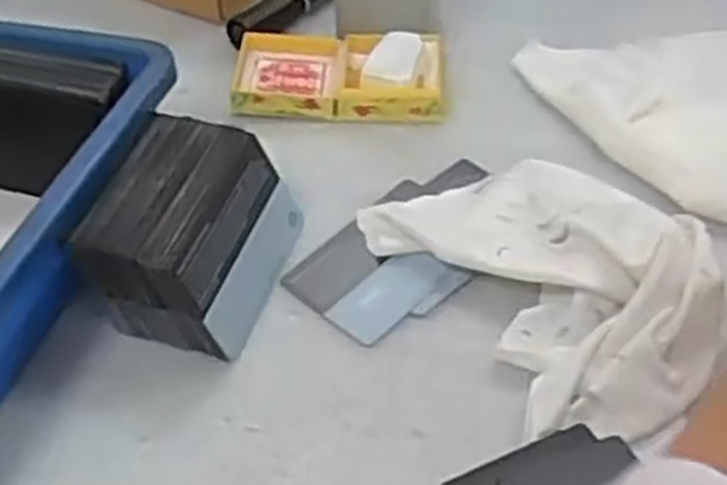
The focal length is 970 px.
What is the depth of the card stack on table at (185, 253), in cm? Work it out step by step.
Endpoints: (241, 128), (135, 336)
Actual size ≈ 9.9 cm
Size in pixels = √((241 − 135)² + (336 − 128)²) = 233 px
Distance from the camera = focal length × actual size ÷ size in pixels = 970 × 9.9 ÷ 233 = 41.2 cm
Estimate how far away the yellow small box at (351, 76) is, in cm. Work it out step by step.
Endpoints: (232, 76), (445, 76)
Actual size ≈ 11.4 cm
Size in pixels = 445 − 232 = 213 px
Distance from the camera = focal length × actual size ÷ size in pixels = 970 × 11.4 ÷ 213 = 51.9 cm
